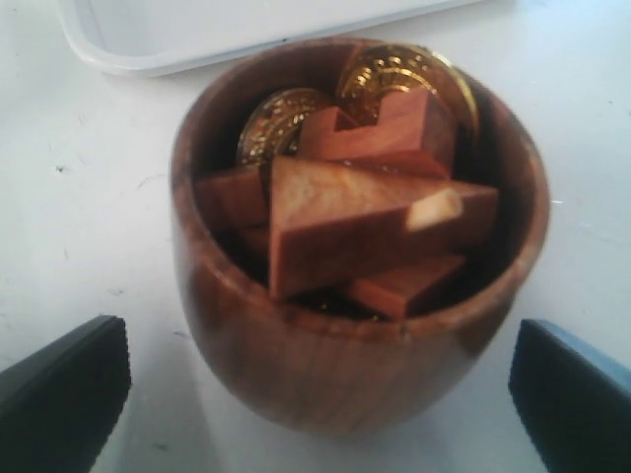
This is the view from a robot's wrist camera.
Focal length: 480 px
- the white tray near [198, 40] lateral displacement from the gripper axis: 52 mm to the left
- fingertips → the brown wooden cup near [355, 326]: 54 mm
- jaw tips to the white tray near [198, 40] forward along the gripper's pointing direction: 123 mm
